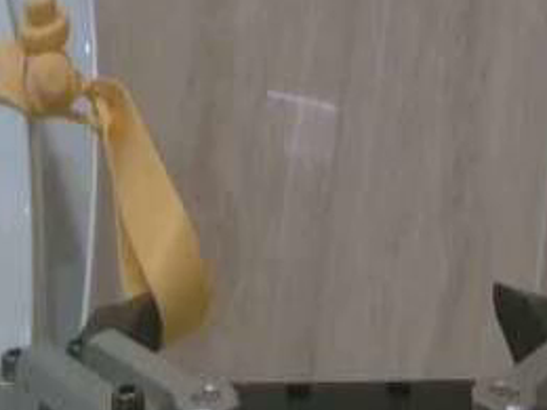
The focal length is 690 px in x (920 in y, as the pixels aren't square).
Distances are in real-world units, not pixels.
The vector from pixel (455, 297) to pixel (369, 272) has a length of 3.3 in.
Seen from the camera, pixel (455, 297) lies at a depth of 24.8 in.
Judging by eye, pixel (192, 135) is 24.4 in from the camera.
The distance between the lens and pixel (276, 301) is 24.4 in.
The image puts pixel (280, 169) at a depth of 24.6 in.
The distance from pixel (192, 135) to pixel (276, 301) is 5.3 in.
